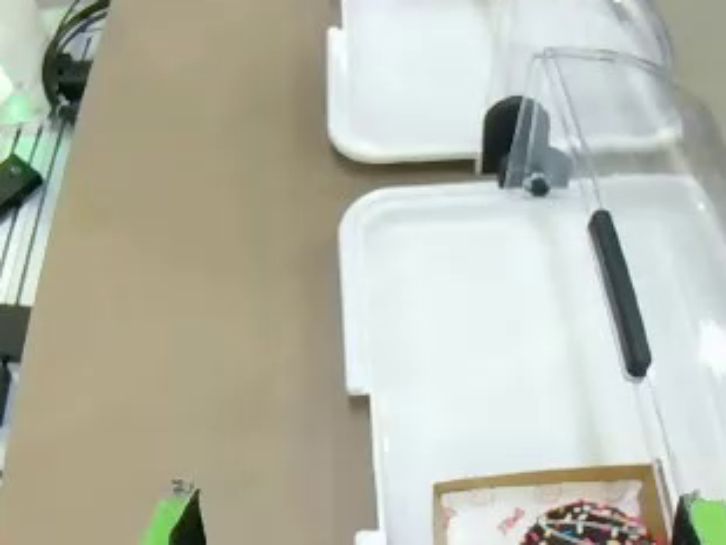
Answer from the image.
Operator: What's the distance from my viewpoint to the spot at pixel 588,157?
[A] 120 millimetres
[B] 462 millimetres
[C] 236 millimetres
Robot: [B]
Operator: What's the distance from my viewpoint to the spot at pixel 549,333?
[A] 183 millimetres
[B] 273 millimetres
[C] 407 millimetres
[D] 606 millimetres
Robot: [D]
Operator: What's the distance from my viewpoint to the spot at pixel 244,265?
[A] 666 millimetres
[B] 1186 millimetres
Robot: [A]
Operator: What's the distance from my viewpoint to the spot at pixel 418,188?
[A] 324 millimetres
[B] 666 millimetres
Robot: [B]
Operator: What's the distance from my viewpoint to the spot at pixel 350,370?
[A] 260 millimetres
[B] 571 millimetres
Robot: [B]
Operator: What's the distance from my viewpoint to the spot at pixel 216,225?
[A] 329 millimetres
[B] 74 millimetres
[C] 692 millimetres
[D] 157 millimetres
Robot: [C]
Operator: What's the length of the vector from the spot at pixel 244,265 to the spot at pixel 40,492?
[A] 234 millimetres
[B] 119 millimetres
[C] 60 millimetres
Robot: [A]
